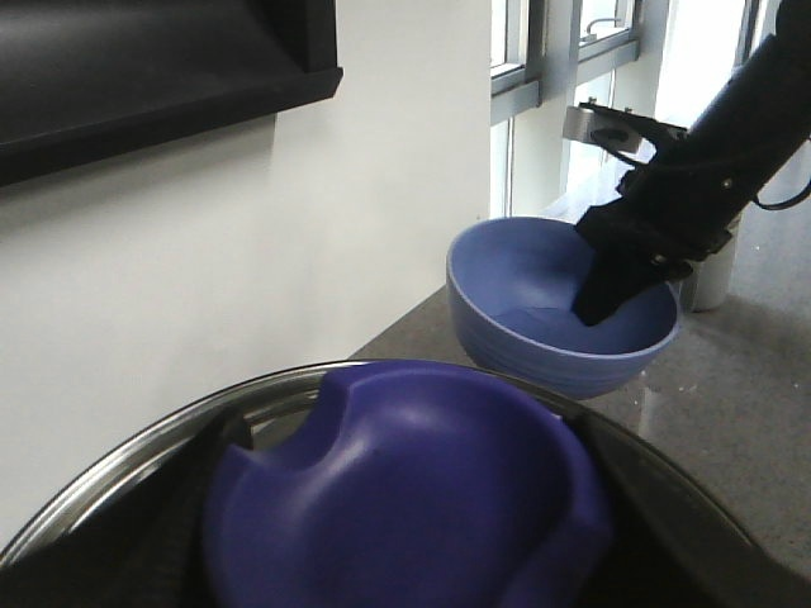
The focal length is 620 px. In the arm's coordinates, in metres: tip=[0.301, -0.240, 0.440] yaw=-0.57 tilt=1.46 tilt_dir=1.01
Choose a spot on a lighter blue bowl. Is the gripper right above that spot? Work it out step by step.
Lighter blue bowl: pixel (516, 269)
Going straight down, the gripper lands at: (403, 456)
Error right in the image ≈ 0.078 m
Error up in the image ≈ 0.335 m
Image right, in the arm's axes = (cos(yaw), sin(yaw)) = (cos(-0.57), sin(-0.57)) = (0.842, -0.540)
Image up, in the arm's axes = (-sin(yaw), cos(yaw)) = (0.540, 0.842)
Move = error right * image right + error up * image up = 0.078 * (0.842, -0.540) + 0.335 * (0.540, 0.842) = (0.247, 0.240) m
Goal = tip + move = (0.301, -0.240) + (0.247, 0.240) = (0.548, 0.000) m
Length of the move = sqrt(0.247^2 + 0.240^2) = 0.344 m
Lined up (within 0.02 m)? 0.344 >= 0.02, so no
